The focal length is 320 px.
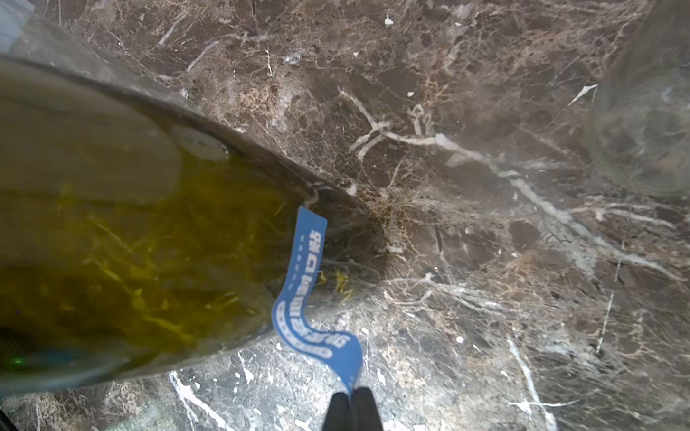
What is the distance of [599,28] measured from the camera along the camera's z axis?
18.6 cm

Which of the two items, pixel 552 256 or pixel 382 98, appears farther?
pixel 382 98

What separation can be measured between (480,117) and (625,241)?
103 millimetres

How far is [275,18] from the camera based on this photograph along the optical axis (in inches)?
10.91

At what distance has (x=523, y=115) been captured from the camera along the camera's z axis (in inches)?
7.68

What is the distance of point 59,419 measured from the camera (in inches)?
12.60

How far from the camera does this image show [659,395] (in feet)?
0.508

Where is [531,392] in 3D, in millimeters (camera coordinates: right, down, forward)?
(105, 93, 175)

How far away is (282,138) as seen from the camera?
0.850 feet

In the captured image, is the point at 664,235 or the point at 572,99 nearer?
the point at 664,235

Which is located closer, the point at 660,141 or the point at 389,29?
the point at 660,141

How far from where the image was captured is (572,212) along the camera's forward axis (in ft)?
0.587

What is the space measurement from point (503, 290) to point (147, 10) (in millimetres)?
415

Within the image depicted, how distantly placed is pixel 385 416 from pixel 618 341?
138mm

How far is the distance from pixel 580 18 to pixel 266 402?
1.033ft

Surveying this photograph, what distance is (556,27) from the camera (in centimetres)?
19.4

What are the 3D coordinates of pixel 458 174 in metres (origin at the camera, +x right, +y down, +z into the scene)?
(0.074, -0.024, 0.205)
